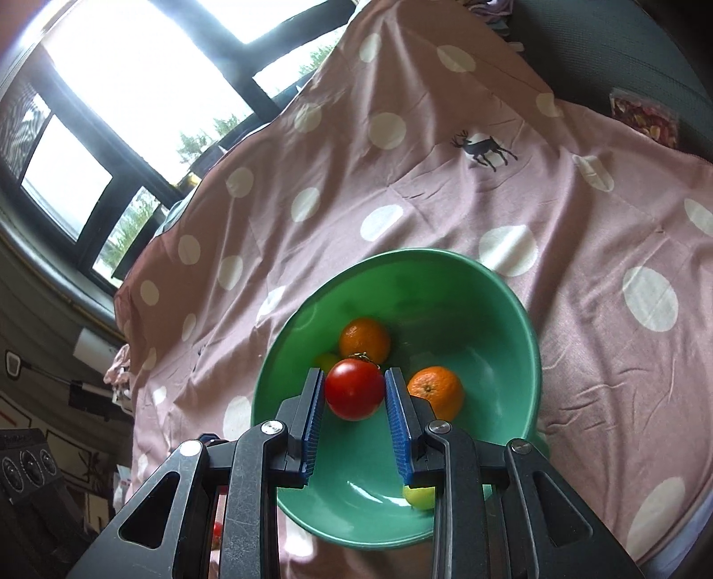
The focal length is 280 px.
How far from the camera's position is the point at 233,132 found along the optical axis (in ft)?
3.222

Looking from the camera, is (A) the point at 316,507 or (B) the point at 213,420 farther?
(B) the point at 213,420

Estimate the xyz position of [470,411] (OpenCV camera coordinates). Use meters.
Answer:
(0.085, 0.078, 0.180)

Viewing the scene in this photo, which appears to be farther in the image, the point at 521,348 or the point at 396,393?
the point at 521,348

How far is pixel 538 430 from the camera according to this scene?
0.483 ft

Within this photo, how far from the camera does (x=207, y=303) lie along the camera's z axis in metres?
0.519

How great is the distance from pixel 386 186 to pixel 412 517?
430 millimetres

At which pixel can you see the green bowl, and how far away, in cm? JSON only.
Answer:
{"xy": [513, 307], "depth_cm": 13.2}

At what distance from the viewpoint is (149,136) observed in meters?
0.811

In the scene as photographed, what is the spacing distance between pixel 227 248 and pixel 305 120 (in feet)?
1.014

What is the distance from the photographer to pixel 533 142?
0.288m

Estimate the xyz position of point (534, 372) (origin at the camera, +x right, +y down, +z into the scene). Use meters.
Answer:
(0.083, 0.031, 0.106)

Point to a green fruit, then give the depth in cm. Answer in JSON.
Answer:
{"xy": [324, 360], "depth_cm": 24.7}

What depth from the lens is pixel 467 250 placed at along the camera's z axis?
0.874 ft

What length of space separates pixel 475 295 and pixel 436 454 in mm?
134

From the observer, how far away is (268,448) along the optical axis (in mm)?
72

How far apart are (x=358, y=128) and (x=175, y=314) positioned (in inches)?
23.66

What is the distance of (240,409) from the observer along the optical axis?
33.0 cm

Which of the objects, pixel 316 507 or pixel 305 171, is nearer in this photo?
pixel 316 507
